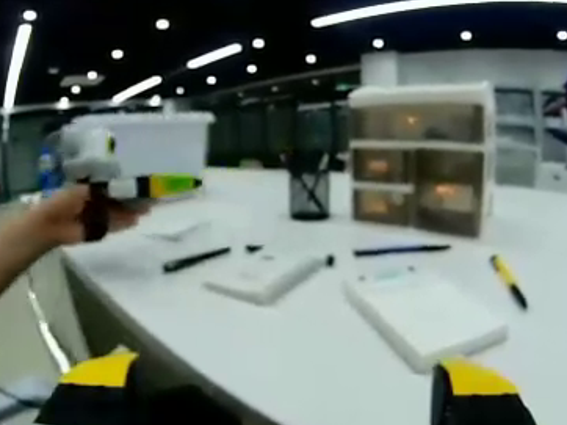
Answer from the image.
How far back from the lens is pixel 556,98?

~3.44 m

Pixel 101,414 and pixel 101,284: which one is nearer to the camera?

pixel 101,414

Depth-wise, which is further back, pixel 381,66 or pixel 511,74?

pixel 381,66

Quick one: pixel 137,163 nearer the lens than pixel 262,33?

yep

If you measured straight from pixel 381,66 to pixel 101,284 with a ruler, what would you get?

~5.75 m

